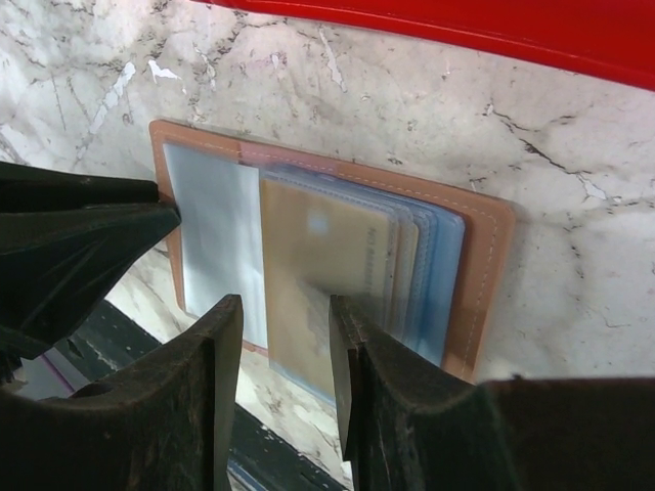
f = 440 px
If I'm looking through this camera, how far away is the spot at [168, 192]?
20.9 centimeters.
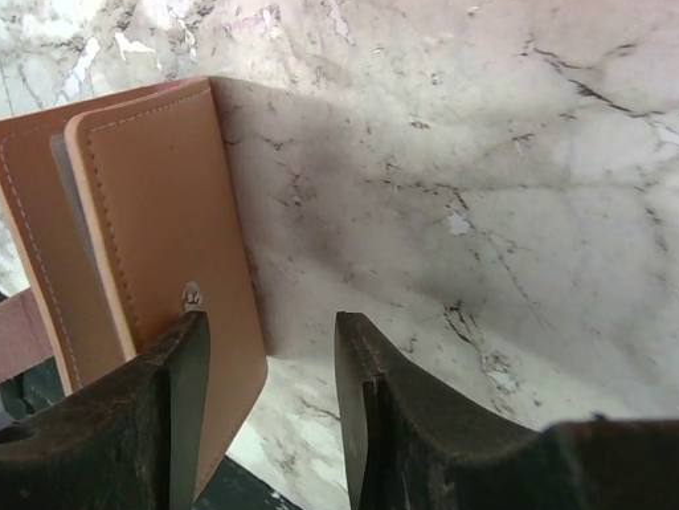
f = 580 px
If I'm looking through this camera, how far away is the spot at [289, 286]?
19.5 centimeters.
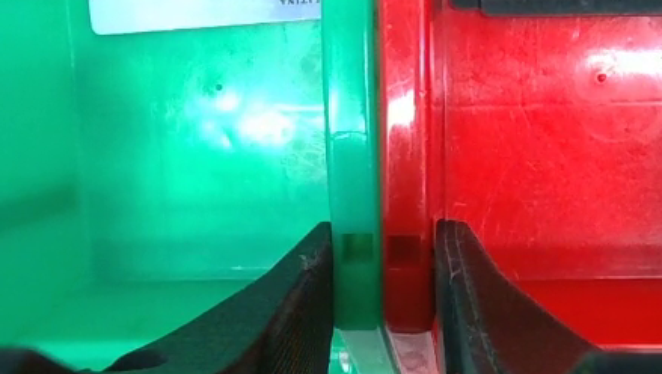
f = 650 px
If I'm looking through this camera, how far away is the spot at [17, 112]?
20.6 centimeters.
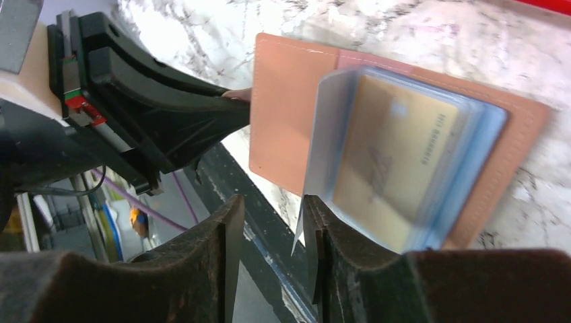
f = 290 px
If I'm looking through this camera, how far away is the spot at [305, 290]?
27.5 centimeters.
